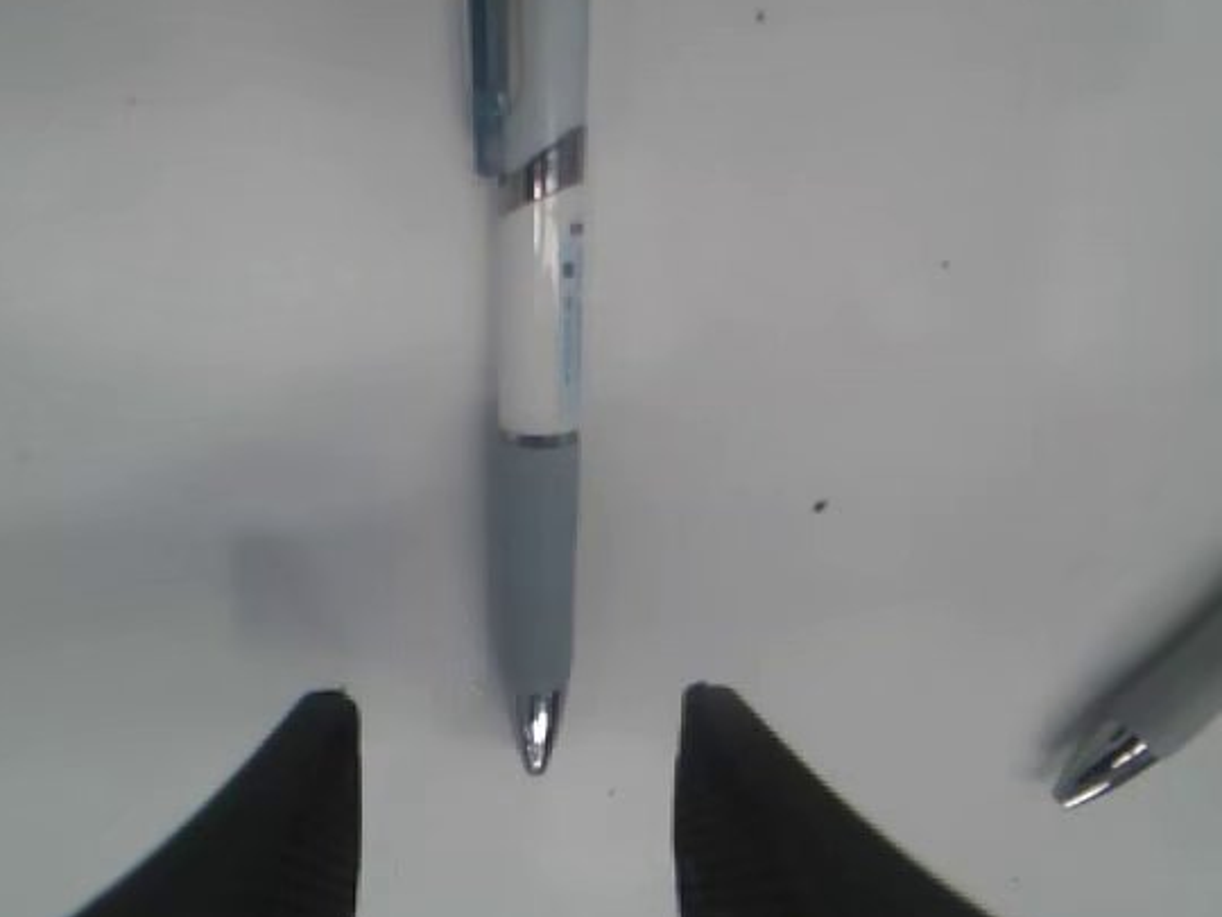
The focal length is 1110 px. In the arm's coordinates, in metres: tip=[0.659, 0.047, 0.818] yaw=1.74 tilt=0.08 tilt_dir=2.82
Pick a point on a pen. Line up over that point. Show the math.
Pen: pixel (1164, 707)
Spot straight below the gripper: (504, 601)
Gap right in the image ≈ 0.103 m
Gap up in the image ≈ -0.020 m
Image right, in the arm's axes = (cos(yaw), sin(yaw)) = (cos(1.74), sin(1.74)) = (-0.168, 0.986)
Image up, in the arm's axes = (-sin(yaw), cos(yaw)) = (-0.986, -0.168)
Move = gap right × image right + gap up × image up = 0.103 × (-0.168, 0.986) + (-0.020) × (-0.986, -0.168) = (0.002, 0.105) m
Goal = tip + move = (0.659, 0.047) + (0.002, 0.105) = (0.661, 0.152) m
Length of the move = √(0.002² + 0.105²) = 0.105 m
Lined up already (within 0.02 m)? 0.105 ≥ 0.02, so no
